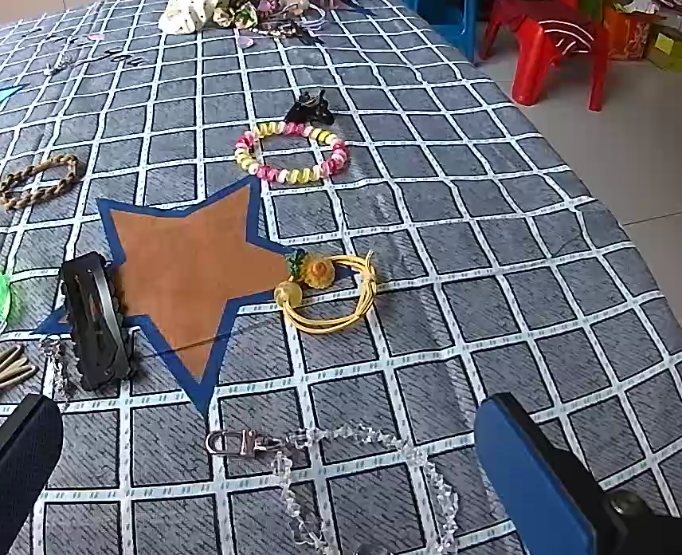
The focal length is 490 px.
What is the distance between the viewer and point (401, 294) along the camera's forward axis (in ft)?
0.814

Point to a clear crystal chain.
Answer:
(344, 501)

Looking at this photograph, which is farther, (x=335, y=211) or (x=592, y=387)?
(x=335, y=211)

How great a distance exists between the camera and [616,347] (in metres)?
0.236

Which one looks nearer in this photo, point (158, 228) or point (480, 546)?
point (480, 546)

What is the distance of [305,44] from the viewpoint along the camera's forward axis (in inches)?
17.62

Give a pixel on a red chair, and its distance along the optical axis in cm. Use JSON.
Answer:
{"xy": [547, 15], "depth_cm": 133.8}

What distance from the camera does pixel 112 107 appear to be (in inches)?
13.97

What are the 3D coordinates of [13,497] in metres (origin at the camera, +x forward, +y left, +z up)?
(0.072, 0.061, -0.044)

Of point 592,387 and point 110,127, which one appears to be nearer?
point 592,387

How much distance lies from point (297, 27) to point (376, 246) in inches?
12.64

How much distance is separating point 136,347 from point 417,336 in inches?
5.27

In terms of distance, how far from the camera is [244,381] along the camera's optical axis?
21.1cm

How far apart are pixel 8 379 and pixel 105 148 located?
7.54 inches

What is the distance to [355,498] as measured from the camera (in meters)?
0.182

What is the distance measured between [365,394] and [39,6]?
1578 millimetres

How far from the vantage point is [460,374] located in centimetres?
22.1

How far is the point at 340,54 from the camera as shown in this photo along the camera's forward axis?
433mm

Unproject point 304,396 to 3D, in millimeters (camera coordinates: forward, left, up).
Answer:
(208, 15, -52)
